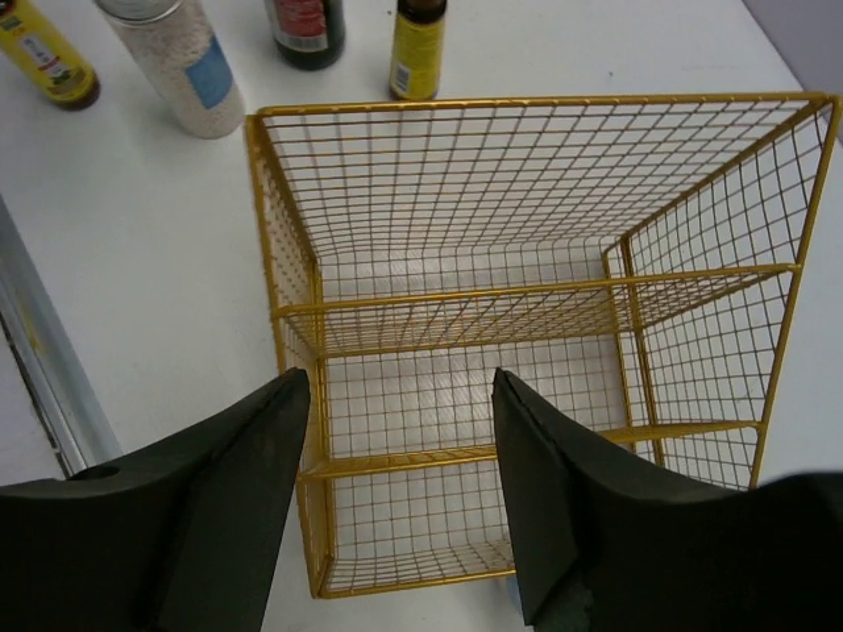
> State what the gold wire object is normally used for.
Holding and organizing small items.
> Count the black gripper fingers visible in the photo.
There are two black gripper fingers.
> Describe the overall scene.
A gold wire rack with shelves stands on a white surface, seen between two dark gripper fingers. Several bottles and containers are near the top of the view, and a metal rail runs along the left side.
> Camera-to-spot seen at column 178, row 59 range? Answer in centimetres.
34.8 cm.
